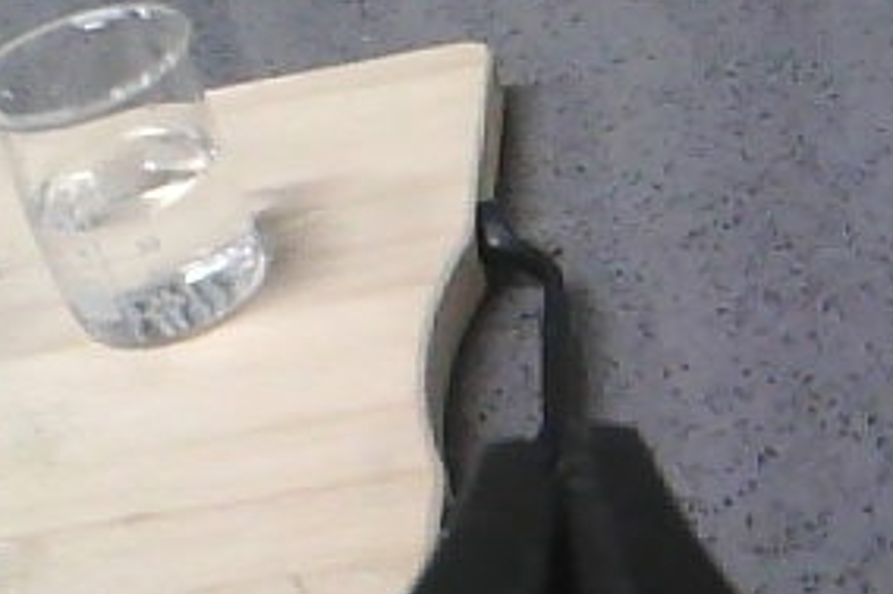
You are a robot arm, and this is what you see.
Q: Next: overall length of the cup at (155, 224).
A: 7.7 centimetres.
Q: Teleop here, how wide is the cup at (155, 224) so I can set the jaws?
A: 4.2 centimetres.
